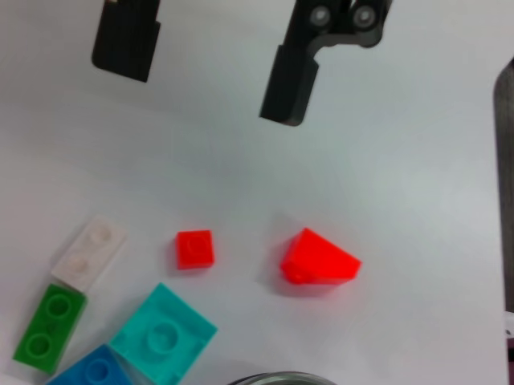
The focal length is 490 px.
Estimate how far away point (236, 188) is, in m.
0.24
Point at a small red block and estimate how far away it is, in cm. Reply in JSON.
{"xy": [194, 249], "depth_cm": 22.2}
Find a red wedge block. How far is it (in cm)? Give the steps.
Location: (320, 260)
Edge pixels: (287, 248), (343, 283)
Size in the image = √((343 − 287)² + (283 − 248)²) = 66 px
Physical size ≈ 3.1 cm
Depth = focal length × physical size ÷ size in the image = 490 × 3.1 ÷ 66 = 23.0 cm
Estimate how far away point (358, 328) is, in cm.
23.5
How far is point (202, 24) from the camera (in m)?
0.28
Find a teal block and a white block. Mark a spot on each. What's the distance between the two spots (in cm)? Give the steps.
Teal block: pixel (162, 341), depth ≈ 20.5 cm
White block: pixel (89, 253), depth ≈ 21.2 cm
Difference across the image ≈ 4.9 cm
Depth difference = 21.2 − 20.5 = 0.7 cm
Straight-line distance = √(difference across the image² + depth difference²) = √(4.9² + 0.7²) = 4.9 cm
